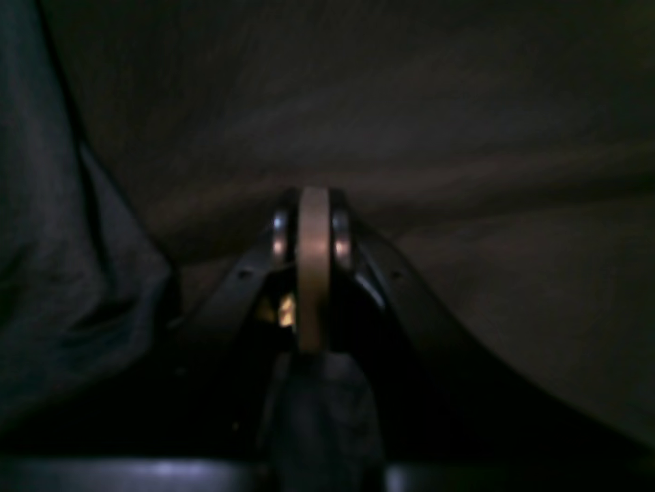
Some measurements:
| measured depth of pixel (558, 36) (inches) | 6.2 |
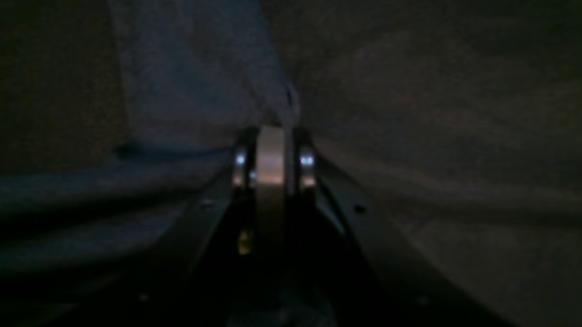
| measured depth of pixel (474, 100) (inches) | 8.8 |
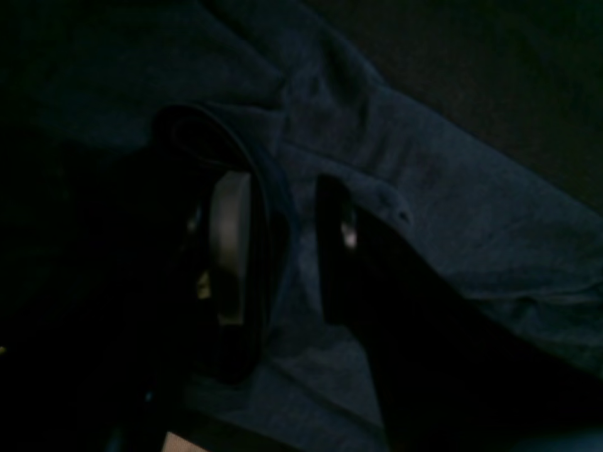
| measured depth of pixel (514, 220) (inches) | 7.2 |
